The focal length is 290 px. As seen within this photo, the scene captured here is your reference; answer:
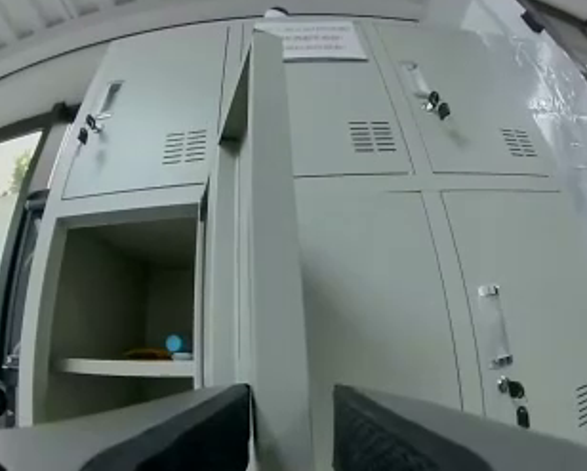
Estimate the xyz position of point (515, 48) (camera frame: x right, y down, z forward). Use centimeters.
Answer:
(58.9, -49.8, 57.9)

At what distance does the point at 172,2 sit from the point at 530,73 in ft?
5.190

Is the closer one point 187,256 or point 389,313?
point 389,313

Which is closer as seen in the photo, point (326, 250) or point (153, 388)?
point (326, 250)

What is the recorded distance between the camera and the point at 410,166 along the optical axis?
407 millimetres

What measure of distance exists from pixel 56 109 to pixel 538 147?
86.63 inches

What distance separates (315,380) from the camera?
0.294 m

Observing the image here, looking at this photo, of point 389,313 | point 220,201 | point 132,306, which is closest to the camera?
point 220,201

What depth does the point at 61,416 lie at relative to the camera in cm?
30.9

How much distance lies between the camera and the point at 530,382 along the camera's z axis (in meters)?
0.289

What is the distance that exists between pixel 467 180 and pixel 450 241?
0.115 metres

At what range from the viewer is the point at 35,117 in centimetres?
142.3

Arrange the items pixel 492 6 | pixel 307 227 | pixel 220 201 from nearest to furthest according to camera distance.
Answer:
pixel 220 201 → pixel 307 227 → pixel 492 6

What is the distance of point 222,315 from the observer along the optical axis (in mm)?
203

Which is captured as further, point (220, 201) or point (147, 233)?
point (147, 233)

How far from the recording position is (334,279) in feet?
1.116

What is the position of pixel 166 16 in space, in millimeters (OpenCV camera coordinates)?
(-632, -1116, 1185)

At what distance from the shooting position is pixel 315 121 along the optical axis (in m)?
0.437

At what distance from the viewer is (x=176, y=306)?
72.2 cm

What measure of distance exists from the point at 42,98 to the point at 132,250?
5.439 ft

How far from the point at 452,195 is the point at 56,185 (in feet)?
2.053

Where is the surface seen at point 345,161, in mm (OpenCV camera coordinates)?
(76, -108, 407)

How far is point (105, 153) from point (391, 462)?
52.5cm
